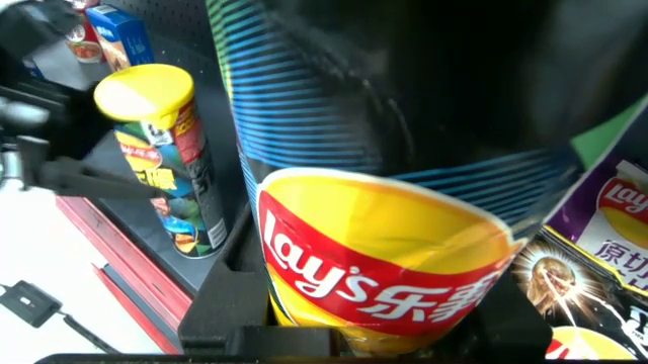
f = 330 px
Input: I'd like the distance from the camera to the small can at column 166, row 152. In centimeters, please.
Output: Approx. 27 cm.
Input: which of the spot at pixel column 107, row 302 and the spot at pixel column 93, row 51 does the camera see from farther away
Output: The spot at pixel column 107, row 302.
Input: For this image, determine the depth of the spot at pixel column 21, row 264. In centimeters, please.
Output: Approx. 132 cm.
Input: Depth estimate for the spot at pixel column 613, row 288, please. In centimeters, please.
Output: Approx. 22 cm.
Input: In this picture, how far from the camera is the spot at pixel column 169, row 243 (centimeters)?
Output: Approx. 42 cm.
